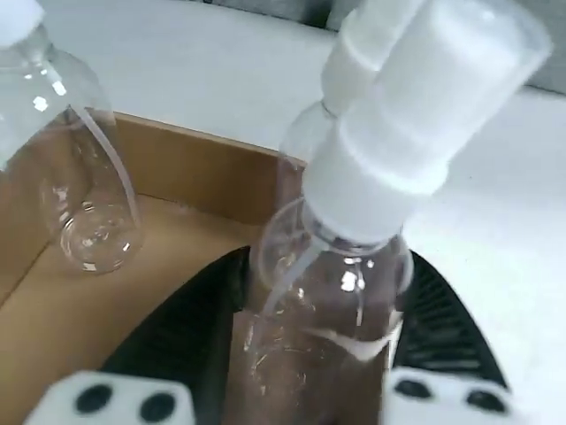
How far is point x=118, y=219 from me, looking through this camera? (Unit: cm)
Around 19.5cm

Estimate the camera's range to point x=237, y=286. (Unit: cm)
Around 11.6cm

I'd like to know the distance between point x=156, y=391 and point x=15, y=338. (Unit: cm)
Around 13.6cm

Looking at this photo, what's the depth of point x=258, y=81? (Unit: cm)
Around 30.3cm

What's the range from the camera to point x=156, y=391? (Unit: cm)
Around 7.3cm

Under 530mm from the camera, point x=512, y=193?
Yes

